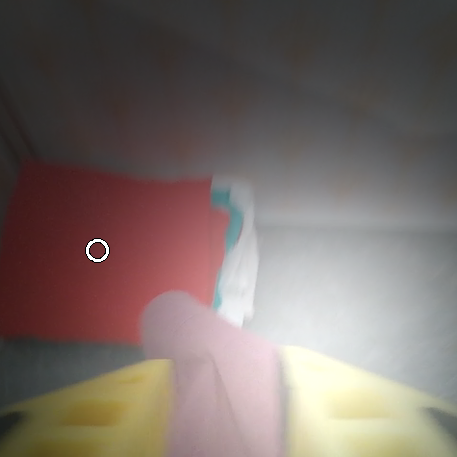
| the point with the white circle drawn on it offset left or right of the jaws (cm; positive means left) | +14 |
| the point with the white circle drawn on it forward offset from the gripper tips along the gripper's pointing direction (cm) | 30 |
